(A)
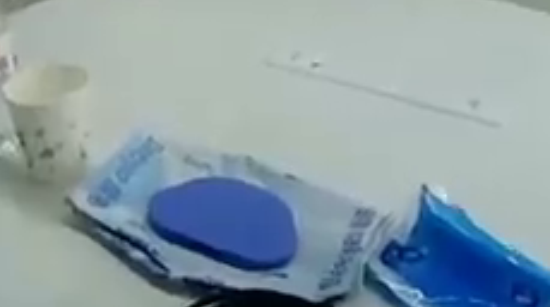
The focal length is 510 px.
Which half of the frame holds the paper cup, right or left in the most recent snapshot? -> left
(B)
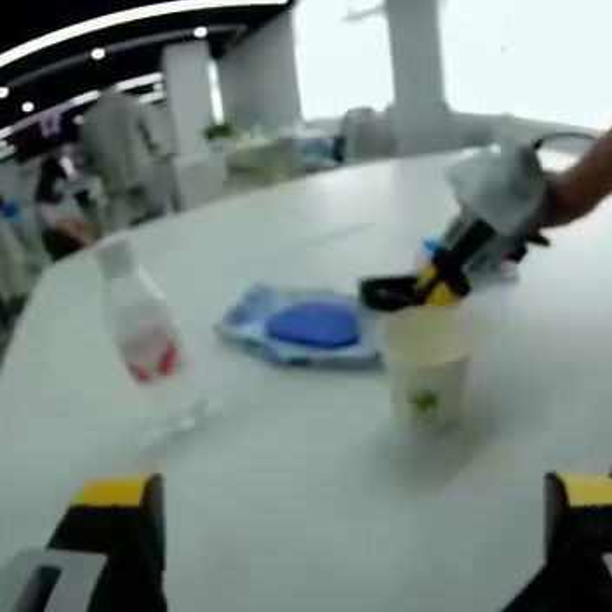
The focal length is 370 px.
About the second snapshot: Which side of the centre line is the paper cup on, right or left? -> right
